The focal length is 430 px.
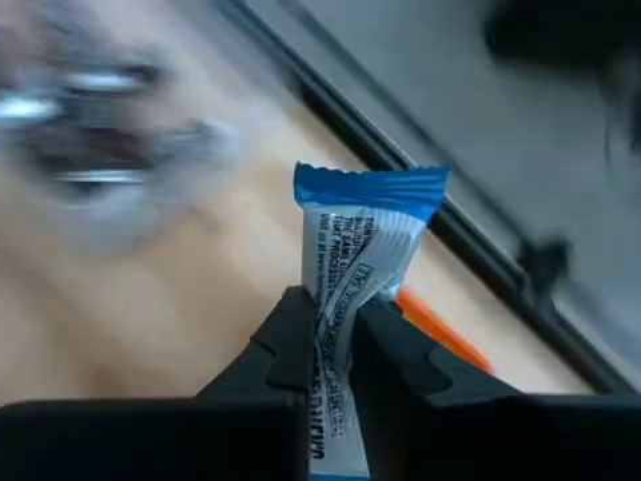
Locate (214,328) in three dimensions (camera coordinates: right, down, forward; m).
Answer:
(-0.063, 0.052, 0.256)

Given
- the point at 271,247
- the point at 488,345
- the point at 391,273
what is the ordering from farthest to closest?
the point at 488,345, the point at 271,247, the point at 391,273

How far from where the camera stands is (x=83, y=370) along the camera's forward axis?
220mm

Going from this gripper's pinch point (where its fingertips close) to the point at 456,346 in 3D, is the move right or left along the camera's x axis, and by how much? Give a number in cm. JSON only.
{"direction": "right", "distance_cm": 7.2}

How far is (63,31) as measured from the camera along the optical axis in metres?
0.292

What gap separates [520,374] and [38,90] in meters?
0.377

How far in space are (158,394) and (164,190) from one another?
0.117 metres

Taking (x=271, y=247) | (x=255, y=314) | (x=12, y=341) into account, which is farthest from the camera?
(x=271, y=247)

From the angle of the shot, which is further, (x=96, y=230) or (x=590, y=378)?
(x=590, y=378)

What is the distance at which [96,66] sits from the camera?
0.269m

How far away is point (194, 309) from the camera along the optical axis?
0.256 metres

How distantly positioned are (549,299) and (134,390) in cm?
29.5

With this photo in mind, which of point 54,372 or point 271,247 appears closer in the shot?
point 54,372

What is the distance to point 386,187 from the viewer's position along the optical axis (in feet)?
0.321

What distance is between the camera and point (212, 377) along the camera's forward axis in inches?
9.65

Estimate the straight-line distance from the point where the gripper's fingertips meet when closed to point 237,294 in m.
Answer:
0.171

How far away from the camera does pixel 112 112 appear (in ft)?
0.828

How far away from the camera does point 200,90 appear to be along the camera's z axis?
1.048 feet

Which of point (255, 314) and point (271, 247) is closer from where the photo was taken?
point (255, 314)

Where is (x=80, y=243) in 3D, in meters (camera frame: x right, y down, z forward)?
(-0.139, 0.002, 0.244)

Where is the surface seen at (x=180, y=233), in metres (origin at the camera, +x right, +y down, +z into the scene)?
(-0.088, -0.005, 0.270)

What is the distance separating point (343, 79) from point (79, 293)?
26.1 centimetres

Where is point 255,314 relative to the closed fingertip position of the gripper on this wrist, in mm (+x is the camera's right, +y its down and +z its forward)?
(-46, 28, 160)

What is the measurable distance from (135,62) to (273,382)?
0.312 m

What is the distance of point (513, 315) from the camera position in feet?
1.159

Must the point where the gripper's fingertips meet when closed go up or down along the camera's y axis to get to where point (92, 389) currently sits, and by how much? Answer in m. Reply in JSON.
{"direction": "down", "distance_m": 0.059}

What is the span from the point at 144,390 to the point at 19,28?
255 mm
